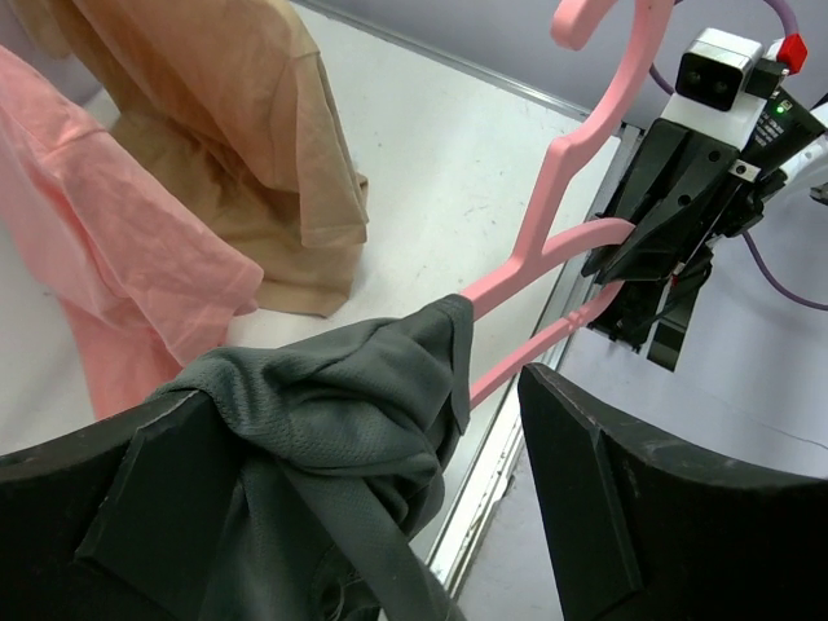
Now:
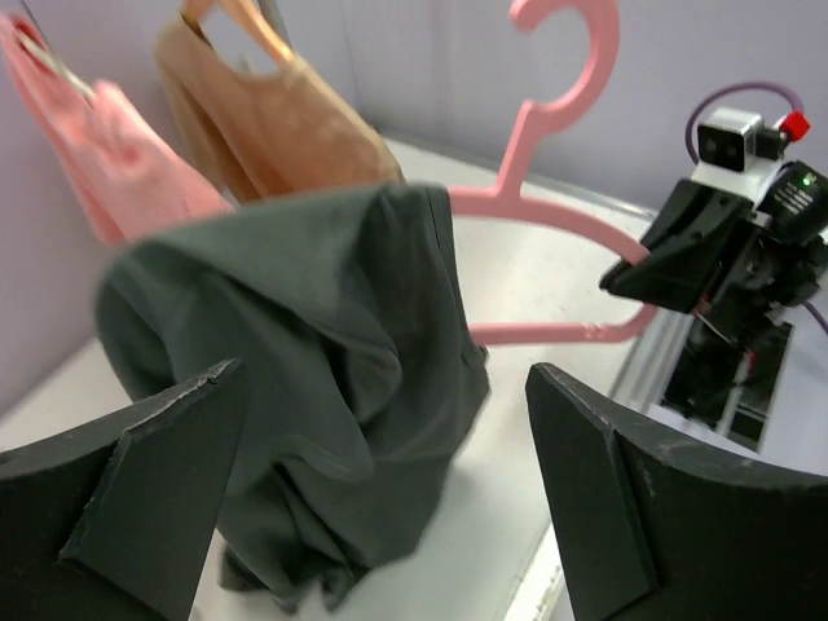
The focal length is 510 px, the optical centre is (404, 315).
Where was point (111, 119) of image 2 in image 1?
out of view
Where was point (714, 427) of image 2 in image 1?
[639, 349]
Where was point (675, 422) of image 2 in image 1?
[602, 347]
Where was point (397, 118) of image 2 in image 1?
out of view
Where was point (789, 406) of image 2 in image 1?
[705, 322]
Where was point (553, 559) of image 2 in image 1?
[485, 486]
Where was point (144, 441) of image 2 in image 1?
on the gripper
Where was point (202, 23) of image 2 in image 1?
out of view
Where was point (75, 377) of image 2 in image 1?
out of view
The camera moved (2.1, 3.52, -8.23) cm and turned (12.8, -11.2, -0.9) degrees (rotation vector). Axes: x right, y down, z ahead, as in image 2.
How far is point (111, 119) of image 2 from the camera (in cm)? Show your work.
Match in image 1: out of view, so can't triangulate
Depth by eye ≈ 37.2 cm
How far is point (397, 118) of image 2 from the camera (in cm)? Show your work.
Match in image 1: out of view, so can't triangulate
Depth by eye ≈ 106.1 cm
